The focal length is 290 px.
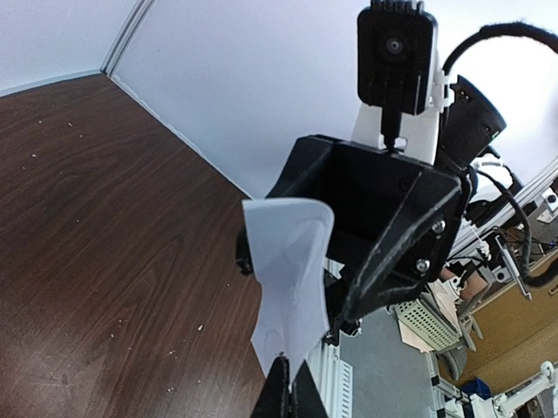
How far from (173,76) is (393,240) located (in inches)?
27.31

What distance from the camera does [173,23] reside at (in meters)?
0.55

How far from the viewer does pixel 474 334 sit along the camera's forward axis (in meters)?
2.21

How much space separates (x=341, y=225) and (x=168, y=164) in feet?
1.55

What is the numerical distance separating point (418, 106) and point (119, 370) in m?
0.35

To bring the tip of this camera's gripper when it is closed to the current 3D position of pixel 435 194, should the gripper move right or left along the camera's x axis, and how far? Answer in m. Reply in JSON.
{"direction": "right", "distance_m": 0.062}

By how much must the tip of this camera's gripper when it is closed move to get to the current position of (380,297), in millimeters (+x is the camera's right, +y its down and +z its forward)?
(36, -22, 15)

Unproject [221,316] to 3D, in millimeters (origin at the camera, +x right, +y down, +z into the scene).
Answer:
(-96, 144, 407)

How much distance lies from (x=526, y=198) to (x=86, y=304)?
0.93 m

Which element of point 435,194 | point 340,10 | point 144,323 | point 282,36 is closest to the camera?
point 435,194

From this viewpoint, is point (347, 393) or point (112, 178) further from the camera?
point (347, 393)

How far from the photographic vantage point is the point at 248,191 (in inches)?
27.04

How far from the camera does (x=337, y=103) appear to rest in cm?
59.8

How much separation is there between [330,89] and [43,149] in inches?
21.97

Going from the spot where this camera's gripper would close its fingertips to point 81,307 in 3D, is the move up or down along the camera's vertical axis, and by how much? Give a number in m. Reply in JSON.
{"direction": "down", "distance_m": 0.049}

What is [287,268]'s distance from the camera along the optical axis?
0.09 m

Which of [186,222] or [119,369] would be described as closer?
[119,369]

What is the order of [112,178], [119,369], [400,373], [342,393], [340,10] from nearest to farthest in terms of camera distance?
[119,369] → [112,178] → [342,393] → [340,10] → [400,373]

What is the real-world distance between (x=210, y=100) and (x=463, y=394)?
1.15 m

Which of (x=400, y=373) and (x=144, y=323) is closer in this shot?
(x=144, y=323)

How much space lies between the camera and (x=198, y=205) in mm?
529

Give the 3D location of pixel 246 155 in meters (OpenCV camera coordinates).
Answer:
(-0.096, -0.149, 0.686)

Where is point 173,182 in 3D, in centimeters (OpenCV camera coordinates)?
(-21.2, -6.7, 52.0)

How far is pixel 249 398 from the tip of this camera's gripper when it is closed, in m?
0.32

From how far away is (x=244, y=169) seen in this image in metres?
0.70

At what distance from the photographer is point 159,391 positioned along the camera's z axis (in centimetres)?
27.1

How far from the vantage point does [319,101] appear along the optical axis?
603 mm
